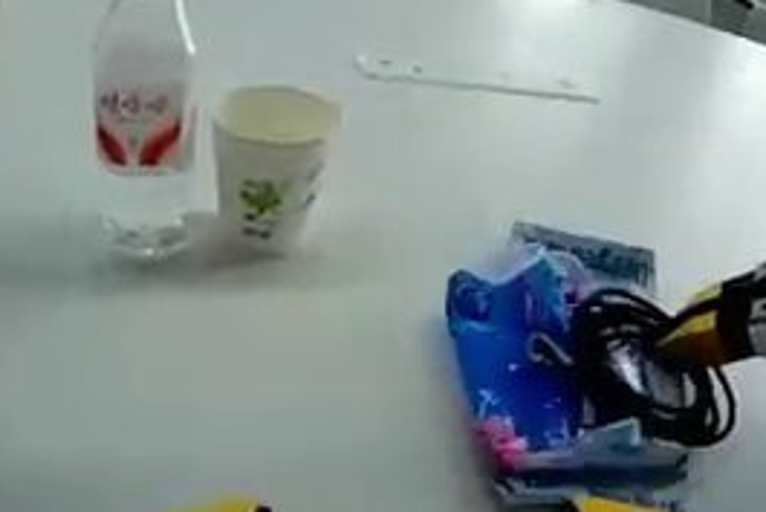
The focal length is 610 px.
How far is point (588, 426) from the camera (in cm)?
28.2
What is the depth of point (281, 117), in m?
0.343
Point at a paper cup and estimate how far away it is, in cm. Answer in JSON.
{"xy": [267, 201], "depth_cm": 31.9}
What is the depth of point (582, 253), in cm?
38.6
